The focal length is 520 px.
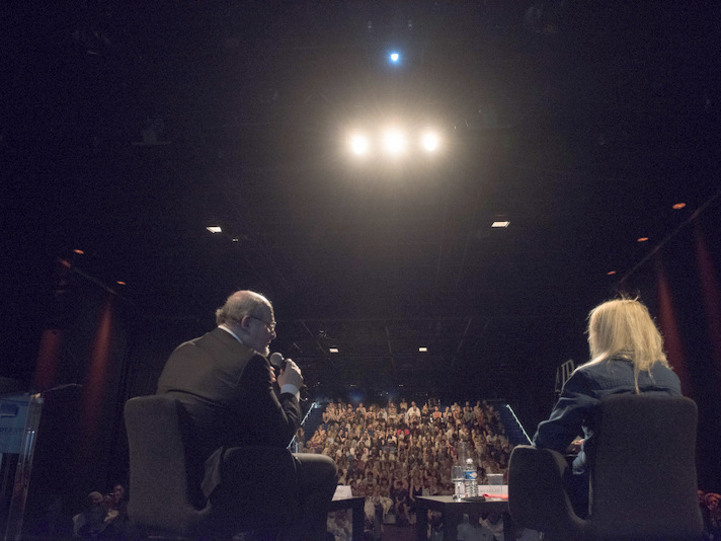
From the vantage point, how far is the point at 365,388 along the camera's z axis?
1127cm

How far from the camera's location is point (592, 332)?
188 centimetres

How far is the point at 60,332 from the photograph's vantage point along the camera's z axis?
20.9 feet

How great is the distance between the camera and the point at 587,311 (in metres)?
7.89

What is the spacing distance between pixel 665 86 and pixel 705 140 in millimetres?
731

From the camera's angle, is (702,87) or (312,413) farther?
(312,413)

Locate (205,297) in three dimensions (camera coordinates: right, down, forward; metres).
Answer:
(-2.32, 0.40, 7.91)

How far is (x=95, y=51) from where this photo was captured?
11.2 ft

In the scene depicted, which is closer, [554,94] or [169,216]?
[554,94]

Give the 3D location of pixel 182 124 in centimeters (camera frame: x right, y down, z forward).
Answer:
(-137, -113, 408)

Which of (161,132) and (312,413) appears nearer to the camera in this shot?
(161,132)

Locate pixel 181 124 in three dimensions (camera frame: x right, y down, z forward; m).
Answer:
(-1.38, -1.13, 4.08)

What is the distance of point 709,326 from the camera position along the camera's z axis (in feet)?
14.7

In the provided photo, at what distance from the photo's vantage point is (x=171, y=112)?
3977 millimetres

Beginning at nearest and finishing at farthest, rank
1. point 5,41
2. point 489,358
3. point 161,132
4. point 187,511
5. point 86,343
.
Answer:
point 187,511 < point 5,41 < point 161,132 < point 86,343 < point 489,358

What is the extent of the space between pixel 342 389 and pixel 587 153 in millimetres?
7964

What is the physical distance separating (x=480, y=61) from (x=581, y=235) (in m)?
2.97

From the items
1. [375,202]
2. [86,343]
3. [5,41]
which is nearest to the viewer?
[5,41]

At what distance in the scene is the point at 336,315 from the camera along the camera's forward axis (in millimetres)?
8301

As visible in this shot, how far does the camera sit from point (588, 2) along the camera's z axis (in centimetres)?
302

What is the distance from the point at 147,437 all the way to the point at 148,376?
7.36m

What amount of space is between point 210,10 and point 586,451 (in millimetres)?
3108

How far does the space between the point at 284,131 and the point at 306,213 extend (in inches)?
56.1
